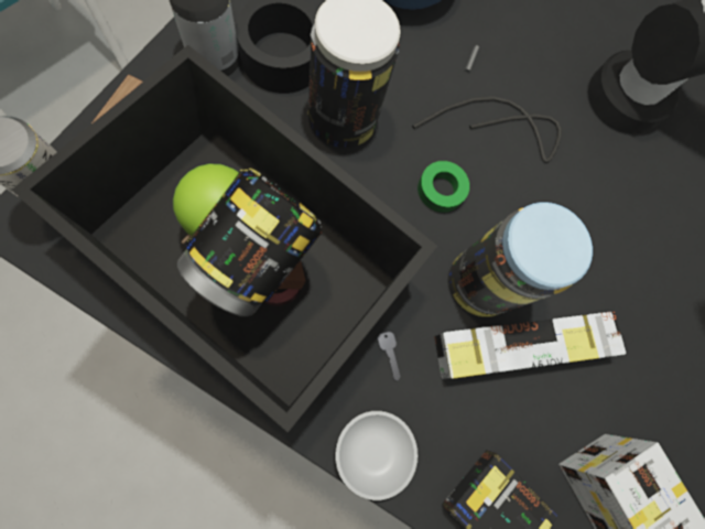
- the camera and the key at (389, 347) less than 100cm apart? (Y/N)
- Y
- Looking from the camera, how much further away is point (299, 30) than the box at (497, 498)? Roughly is fine.
- 13cm
- From the camera's point of view, is point (54, 324) more than 200cm away? (Y/N)
- N
- Estimate depth: the jar at (350, 68). Roughly is fine.
- 42cm
- From the box at (497, 498), how far is point (392, 325)? Roughly is fine.
- 20cm
- From the camera's point of view, which is nearer: point (443, 248) or point (338, 494)?
- point (443, 248)
